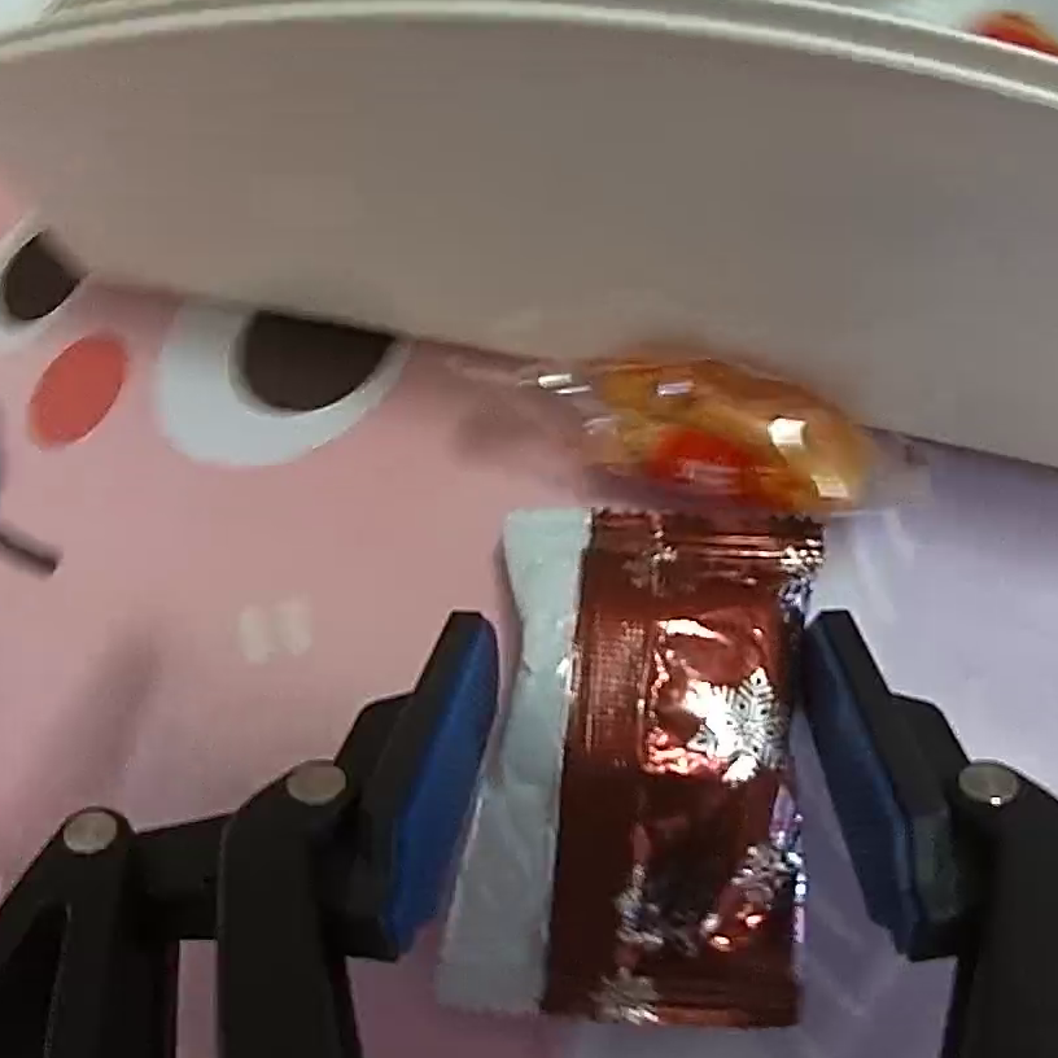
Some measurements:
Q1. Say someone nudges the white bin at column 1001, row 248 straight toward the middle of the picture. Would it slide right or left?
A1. Left.

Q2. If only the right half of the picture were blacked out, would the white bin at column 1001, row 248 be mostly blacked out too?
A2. Yes.

